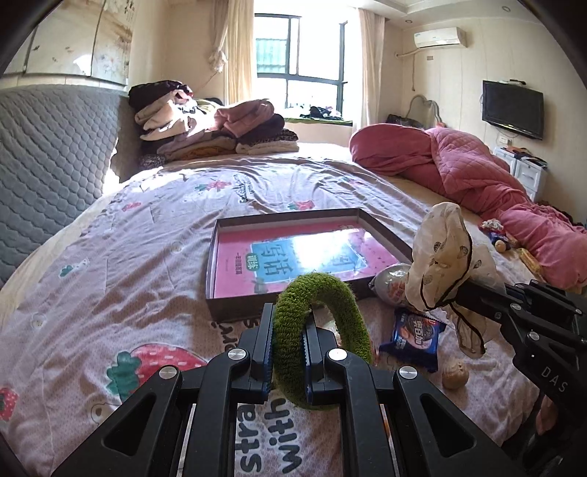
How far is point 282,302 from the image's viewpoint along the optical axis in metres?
0.105

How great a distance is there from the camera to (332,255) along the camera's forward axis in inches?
14.35

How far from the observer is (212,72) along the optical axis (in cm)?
195.3

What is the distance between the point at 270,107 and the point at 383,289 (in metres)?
1.273

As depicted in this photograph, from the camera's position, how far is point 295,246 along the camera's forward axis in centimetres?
38.7

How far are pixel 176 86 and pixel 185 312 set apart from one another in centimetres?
148.7

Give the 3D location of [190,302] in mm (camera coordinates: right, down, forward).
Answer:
(-129, 65, 267)

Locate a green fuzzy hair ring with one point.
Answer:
(323, 288)

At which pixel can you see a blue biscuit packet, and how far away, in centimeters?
(413,338), 19.6 centimeters

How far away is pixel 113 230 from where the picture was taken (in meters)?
0.414

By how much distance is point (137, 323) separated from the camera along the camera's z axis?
229mm

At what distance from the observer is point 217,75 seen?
6.522 feet

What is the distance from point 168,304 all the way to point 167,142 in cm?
124.2

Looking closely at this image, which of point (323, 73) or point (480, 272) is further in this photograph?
point (323, 73)

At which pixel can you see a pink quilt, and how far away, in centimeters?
[459, 169], 60.1 centimeters

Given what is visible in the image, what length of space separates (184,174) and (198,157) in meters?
0.493

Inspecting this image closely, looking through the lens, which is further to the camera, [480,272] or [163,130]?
[163,130]

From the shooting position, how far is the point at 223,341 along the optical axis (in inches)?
8.73

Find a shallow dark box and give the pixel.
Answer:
(217, 264)

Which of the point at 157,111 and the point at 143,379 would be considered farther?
the point at 157,111

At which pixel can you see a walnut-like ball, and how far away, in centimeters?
(455, 374), 15.5 centimeters

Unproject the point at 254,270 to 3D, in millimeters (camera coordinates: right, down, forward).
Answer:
(-52, 28, 328)
